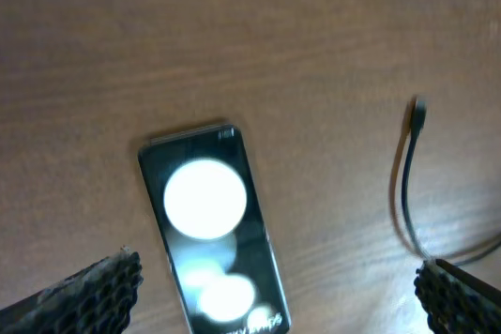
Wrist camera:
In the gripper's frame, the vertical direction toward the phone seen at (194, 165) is down.
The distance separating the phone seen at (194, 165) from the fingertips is 135 mm.
